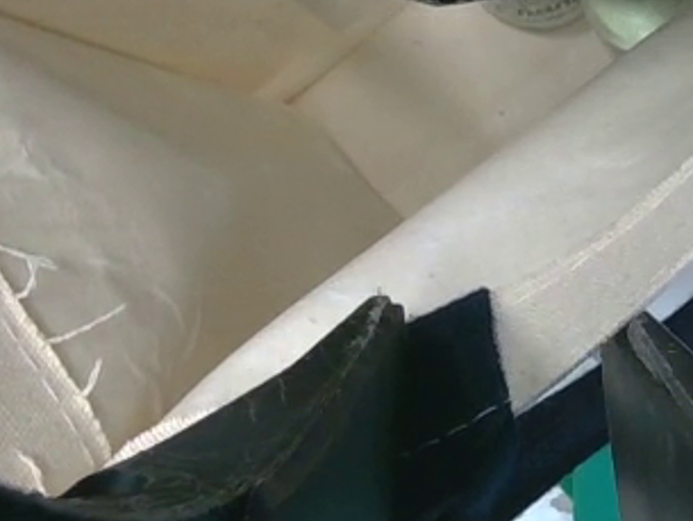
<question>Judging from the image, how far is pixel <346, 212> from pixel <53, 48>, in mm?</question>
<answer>118 millimeters</answer>
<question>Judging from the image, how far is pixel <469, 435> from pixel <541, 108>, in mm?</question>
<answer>249 millimeters</answer>
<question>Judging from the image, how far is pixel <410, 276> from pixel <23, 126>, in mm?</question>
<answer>101 millimeters</answer>
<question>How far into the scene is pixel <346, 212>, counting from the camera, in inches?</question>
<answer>13 inches</answer>
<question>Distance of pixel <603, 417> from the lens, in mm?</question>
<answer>139 millimeters</answer>
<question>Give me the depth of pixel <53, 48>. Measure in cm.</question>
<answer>26 centimeters</answer>
